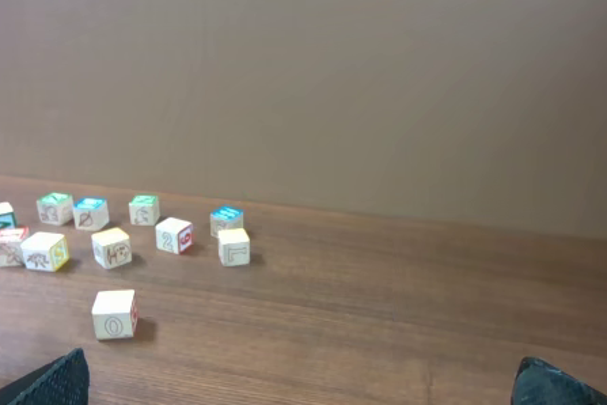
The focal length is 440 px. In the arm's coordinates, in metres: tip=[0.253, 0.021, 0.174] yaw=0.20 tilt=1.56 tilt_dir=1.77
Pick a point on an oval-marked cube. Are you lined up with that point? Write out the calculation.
Oval-marked cube: pixel (44, 252)
Spot straight below the gripper: below the image
Error right in the image ~ -0.253 m
Error up in the image ~ 0.317 m
Image right, in the arm's axes = (cos(yaw), sin(yaw)) = (cos(0.20), sin(0.20)) = (0.980, 0.199)
Image up, in the arm's axes = (-sin(yaw), cos(yaw)) = (-0.199, 0.980)
Move = error right * image right + error up * image up = -0.253 * (0.980, 0.199) + 0.317 * (-0.199, 0.980) = (-0.311, 0.260) m
Target = tip + move = (0.253, 0.021) + (-0.311, 0.260) = (-0.058, 0.281) m
Distance to move = sqrt((-0.311)**2 + 0.260**2) = 0.405 m
Lined up (within 0.02 m)? 0.405 >= 0.02, so no
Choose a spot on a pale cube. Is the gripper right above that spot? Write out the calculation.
Pale cube: pixel (113, 310)
Spot straight below the gripper: below the image
Error right in the image ~ -0.145 m
Error up in the image ~ 0.221 m
Image right, in the arm's axes = (cos(yaw), sin(yaw)) = (cos(0.20), sin(0.20)) = (0.980, 0.199)
Image up, in the arm's axes = (-sin(yaw), cos(yaw)) = (-0.199, 0.980)
Move = error right * image right + error up * image up = -0.145 * (0.980, 0.199) + 0.221 * (-0.199, 0.980) = (-0.186, 0.188) m
Target = tip + move = (0.253, 0.021) + (-0.186, 0.188) = (0.067, 0.209) m
Distance to move = sqrt((-0.186)**2 + 0.188**2) = 0.264 m
Lined up (within 0.02 m)? 0.264 >= 0.02, so no
